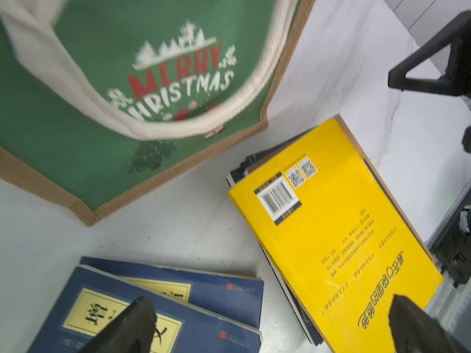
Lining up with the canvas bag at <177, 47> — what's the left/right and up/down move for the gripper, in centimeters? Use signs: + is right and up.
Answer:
(-5.4, 8.4)
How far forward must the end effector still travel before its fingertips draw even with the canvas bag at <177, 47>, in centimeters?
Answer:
9.8
